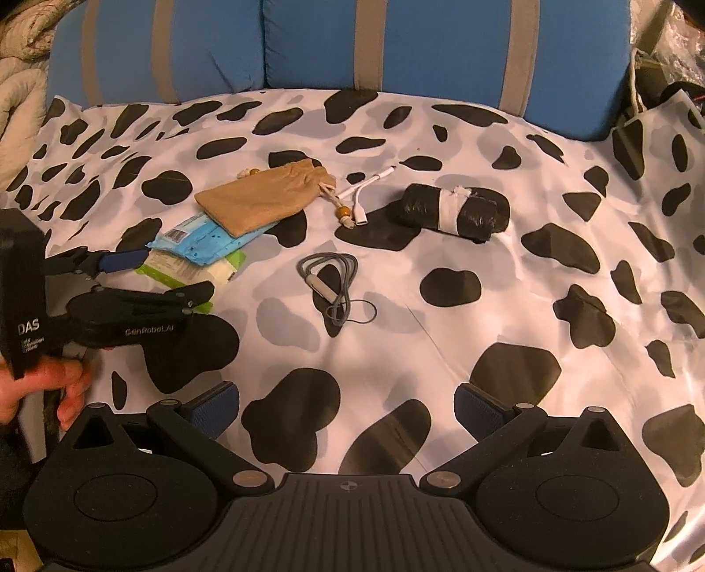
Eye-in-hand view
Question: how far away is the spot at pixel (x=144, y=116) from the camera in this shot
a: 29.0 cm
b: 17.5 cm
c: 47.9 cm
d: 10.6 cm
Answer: c

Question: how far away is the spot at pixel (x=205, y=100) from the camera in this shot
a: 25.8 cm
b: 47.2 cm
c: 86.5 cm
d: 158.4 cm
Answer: b

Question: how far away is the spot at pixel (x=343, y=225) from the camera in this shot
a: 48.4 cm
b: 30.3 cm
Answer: b

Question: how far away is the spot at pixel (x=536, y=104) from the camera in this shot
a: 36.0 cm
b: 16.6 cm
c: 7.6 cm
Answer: a

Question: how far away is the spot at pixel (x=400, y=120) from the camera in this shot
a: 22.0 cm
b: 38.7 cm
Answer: b

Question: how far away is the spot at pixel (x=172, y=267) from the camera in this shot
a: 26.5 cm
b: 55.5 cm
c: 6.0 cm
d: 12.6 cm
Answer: a

